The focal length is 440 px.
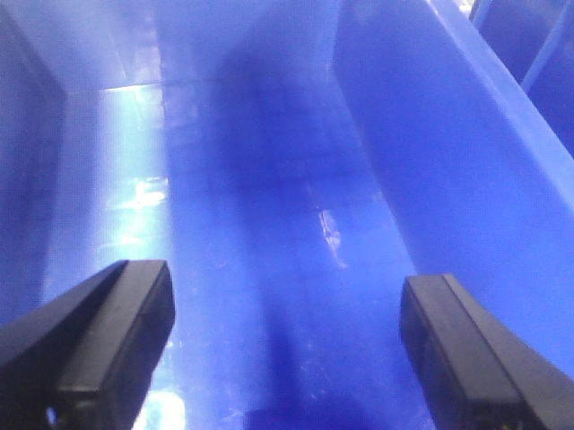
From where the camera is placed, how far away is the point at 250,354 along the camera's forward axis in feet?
1.020

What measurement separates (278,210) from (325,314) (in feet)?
0.323

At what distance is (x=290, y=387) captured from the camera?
0.981ft

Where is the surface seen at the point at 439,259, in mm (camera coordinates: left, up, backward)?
(-112, -44, -305)

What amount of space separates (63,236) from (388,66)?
290mm

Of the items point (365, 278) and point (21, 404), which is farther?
point (365, 278)

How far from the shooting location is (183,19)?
0.407 m

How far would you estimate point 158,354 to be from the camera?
0.105 metres

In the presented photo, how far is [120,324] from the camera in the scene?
0.089 metres

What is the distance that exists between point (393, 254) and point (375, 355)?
3.19 inches

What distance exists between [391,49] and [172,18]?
20.2cm

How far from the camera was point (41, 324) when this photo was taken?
8.0 cm

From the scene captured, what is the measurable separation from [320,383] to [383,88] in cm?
22.5

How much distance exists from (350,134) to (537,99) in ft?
0.523

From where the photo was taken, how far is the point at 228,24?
42.0 centimetres

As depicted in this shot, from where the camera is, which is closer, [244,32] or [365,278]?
[365,278]

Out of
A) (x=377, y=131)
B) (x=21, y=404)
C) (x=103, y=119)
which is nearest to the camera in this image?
(x=21, y=404)

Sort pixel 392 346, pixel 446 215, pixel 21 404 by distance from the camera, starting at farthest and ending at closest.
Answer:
1. pixel 392 346
2. pixel 446 215
3. pixel 21 404

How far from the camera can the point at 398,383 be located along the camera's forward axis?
0.299m

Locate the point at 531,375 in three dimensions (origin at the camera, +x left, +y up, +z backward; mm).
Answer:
(-42, -30, -74)

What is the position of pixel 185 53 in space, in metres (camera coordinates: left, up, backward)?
(0.088, 0.138, -0.434)

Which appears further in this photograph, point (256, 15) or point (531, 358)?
point (256, 15)

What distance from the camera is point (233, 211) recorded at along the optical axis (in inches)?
14.90
